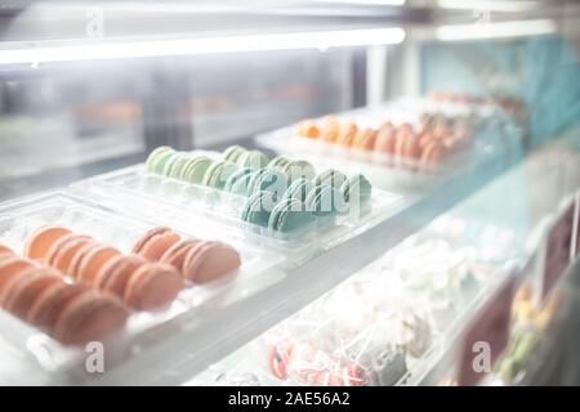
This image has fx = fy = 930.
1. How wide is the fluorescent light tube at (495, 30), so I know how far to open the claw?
2.5 centimeters
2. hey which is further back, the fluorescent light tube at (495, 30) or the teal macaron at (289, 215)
The fluorescent light tube
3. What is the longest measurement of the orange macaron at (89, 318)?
5.2 centimeters
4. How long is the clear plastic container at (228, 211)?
28.7 centimeters
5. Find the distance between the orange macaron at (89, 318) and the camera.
62.5 centimeters
